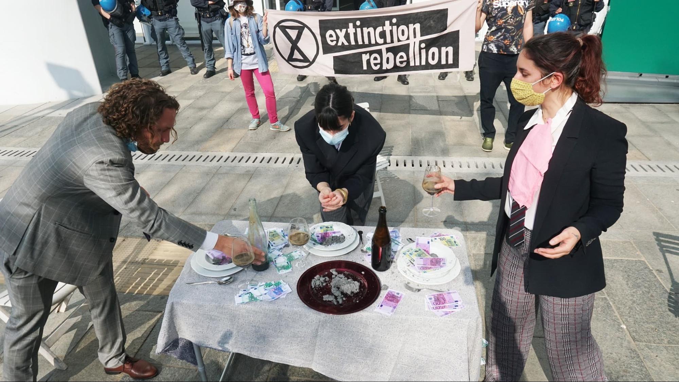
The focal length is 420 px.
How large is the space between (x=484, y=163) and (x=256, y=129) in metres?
3.65

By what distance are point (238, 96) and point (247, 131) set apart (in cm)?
183

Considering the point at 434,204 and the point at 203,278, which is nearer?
the point at 203,278

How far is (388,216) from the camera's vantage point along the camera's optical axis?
4.68 m

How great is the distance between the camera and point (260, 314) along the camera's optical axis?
7.36 ft

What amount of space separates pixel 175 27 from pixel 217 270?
27.9ft

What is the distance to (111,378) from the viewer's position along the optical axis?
304cm

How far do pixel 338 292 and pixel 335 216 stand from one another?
131cm

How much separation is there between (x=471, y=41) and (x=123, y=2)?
22.2 ft

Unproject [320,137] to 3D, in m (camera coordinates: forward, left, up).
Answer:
(3.36, 0.15, 0.43)

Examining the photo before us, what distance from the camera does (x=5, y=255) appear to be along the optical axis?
7.88 feet

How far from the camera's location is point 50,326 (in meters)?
3.50

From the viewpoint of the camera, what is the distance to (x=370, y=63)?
6352mm

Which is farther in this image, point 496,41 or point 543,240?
point 496,41

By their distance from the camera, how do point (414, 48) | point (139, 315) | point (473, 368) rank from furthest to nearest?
point (414, 48) → point (139, 315) → point (473, 368)

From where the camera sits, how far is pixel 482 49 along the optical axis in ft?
18.2

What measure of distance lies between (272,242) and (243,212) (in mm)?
2224

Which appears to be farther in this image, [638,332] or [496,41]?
[496,41]

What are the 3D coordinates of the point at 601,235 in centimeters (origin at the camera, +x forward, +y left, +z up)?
(439, -273, -46)

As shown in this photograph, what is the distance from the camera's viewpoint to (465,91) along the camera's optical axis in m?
8.34

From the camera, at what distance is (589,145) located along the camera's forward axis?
206 centimetres

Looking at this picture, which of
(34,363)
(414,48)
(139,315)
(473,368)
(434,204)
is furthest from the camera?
(414,48)

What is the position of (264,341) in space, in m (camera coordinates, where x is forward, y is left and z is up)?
(2.31, 0.41, -0.83)
